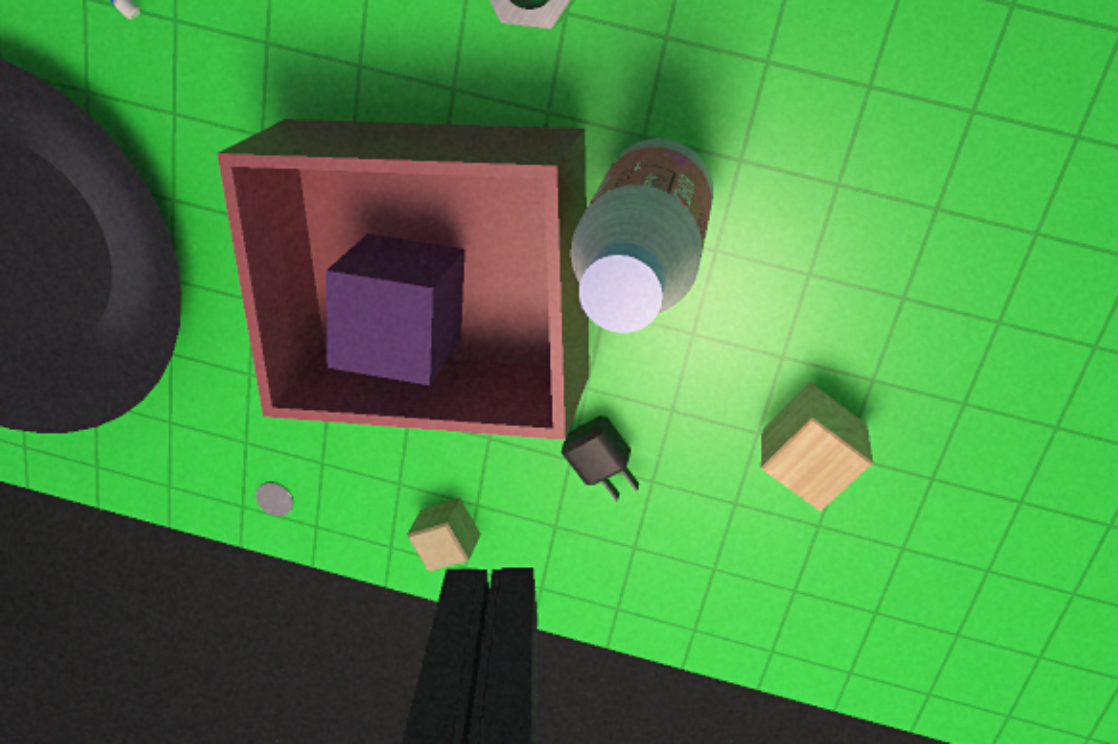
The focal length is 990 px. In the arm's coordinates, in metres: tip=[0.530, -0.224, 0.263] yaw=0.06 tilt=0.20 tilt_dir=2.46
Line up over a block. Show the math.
Block: pixel (394, 307)
Going straight down, the gripper lands at: (681, 117)
Offset right in the image ≈ -0.126 m
Offset up in the image ≈ -0.077 m
Image right, in the arm's axes = (cos(yaw), sin(yaw)) = (cos(0.06), sin(0.06)) = (0.998, 0.060)
Image up, in the arm's axes = (-sin(yaw), cos(yaw)) = (-0.060, 0.998)
Move = offset right · image right + offset up · image up = -0.126 · (0.998, 0.060) + (-0.077) · (-0.060, 0.998) = (-0.121, -0.084) m
Target = tip + move = (0.530, -0.224) + (-0.121, -0.084) = (0.409, -0.308) m
Length of the move = √((-0.121)² + (-0.084)²) = 0.147 m
Lined up to begin with (within 0.02 m)? 0.147 ≥ 0.02, so no
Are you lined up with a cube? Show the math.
Cube: pixel (443, 535)
Going straight down, the gripper lands at: (681, 117)
Offset right in the image ≈ -0.124 m
Offset up in the image ≈ -0.223 m
Image right, in the arm's axes = (cos(yaw), sin(yaw)) = (cos(0.06), sin(0.06)) = (0.998, 0.060)
Image up, in the arm's axes = (-sin(yaw), cos(yaw)) = (-0.060, 0.998)
Move = offset right · image right + offset up · image up = -0.124 · (0.998, 0.060) + (-0.223) · (-0.060, 0.998) = (-0.110, -0.230) m
Target = tip + move = (0.530, -0.224) + (-0.110, -0.230) = (0.420, -0.454) m
Length of the move = √((-0.110)² + (-0.230)²) = 0.255 m
Lined up (within 0.02 m)? 0.255 ≥ 0.02, so no
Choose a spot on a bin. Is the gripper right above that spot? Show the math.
Bin: pixel (426, 209)
Going straight down, the gripper lands at: (681, 117)
Offset right in the image ≈ -0.124 m
Offset up in the image ≈ -0.047 m
Image right, in the arm's axes = (cos(yaw), sin(yaw)) = (cos(0.06), sin(0.06)) = (0.998, 0.060)
Image up, in the arm's axes = (-sin(yaw), cos(yaw)) = (-0.060, 0.998)
Move = offset right · image right + offset up · image up = -0.124 · (0.998, 0.060) + (-0.047) · (-0.060, 0.998) = (-0.121, -0.054) m
Target = tip + move = (0.530, -0.224) + (-0.121, -0.054) = (0.409, -0.278) m
Length of the move = √((-0.121)² + (-0.054)²) = 0.133 m
Lined up (within 0.02 m)? 0.133 ≥ 0.02, so no
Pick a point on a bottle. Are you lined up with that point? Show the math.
Bottle: pixel (643, 234)
Going straight down, the gripper lands at: (681, 117)
Offset right in the image ≈ -0.004 m
Offset up in the image ≈ -0.020 m
Image right, in the arm's axes = (cos(yaw), sin(yaw)) = (cos(0.06), sin(0.06)) = (0.998, 0.060)
Image up, in the arm's axes = (-sin(yaw), cos(yaw)) = (-0.060, 0.998)
Move = offset right · image right + offset up · image up = -0.004 · (0.998, 0.060) + (-0.020) · (-0.060, 0.998) = (-0.003, -0.020) m
Target = tip + move = (0.530, -0.224) + (-0.003, -0.020) = (0.527, -0.244) m
Length of the move = √((-0.003)² + (-0.020)²) = 0.02022 m
Lined up (within 0.02 m)? 0.02022 ≥ 0.02, so no
